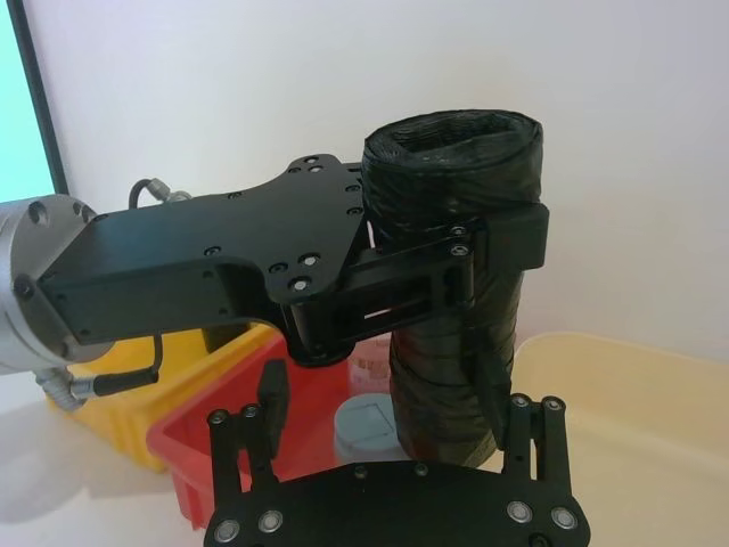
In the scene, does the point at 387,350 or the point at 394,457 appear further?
the point at 387,350

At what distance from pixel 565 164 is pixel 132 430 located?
1.270 feet

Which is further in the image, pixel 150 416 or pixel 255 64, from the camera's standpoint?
pixel 255 64

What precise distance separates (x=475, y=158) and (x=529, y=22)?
28.6cm

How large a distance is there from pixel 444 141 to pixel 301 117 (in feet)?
1.247

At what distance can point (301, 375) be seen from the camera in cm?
39.9

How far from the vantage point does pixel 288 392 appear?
16.1 centimetres

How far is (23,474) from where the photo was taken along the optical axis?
0.333 metres

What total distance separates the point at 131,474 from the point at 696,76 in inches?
19.20

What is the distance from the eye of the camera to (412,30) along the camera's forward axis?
0.386 metres

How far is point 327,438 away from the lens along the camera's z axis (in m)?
0.358

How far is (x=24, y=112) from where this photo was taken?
2.720 ft

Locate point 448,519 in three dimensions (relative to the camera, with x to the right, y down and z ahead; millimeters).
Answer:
(20, 56, 101)

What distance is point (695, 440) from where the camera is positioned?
330 millimetres

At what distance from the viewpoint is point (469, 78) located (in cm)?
37.8

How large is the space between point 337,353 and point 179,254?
0.057 metres

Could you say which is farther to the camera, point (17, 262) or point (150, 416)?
point (150, 416)

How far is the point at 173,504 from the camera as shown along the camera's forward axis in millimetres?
307

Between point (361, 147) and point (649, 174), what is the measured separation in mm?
257

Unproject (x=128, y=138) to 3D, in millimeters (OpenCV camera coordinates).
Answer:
(-346, -202, 665)

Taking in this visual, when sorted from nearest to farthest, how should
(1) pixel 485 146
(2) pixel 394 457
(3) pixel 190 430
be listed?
(1) pixel 485 146 < (2) pixel 394 457 < (3) pixel 190 430

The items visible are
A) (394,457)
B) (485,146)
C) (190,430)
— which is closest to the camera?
(485,146)

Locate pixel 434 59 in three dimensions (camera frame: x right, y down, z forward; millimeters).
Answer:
(65, -186, 388)
